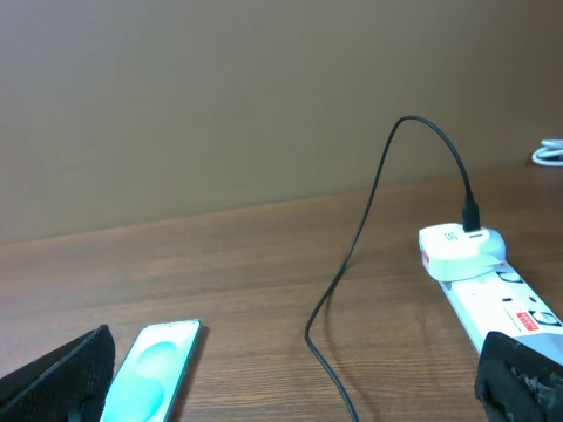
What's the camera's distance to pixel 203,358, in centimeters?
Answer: 35.7 cm
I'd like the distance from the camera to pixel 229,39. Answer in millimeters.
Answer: 542 mm
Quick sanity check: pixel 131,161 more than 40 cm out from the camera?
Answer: Yes
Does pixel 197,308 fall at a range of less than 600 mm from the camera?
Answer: Yes
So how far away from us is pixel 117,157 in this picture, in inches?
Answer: 25.1 in
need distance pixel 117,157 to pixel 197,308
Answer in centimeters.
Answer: 33.9 cm
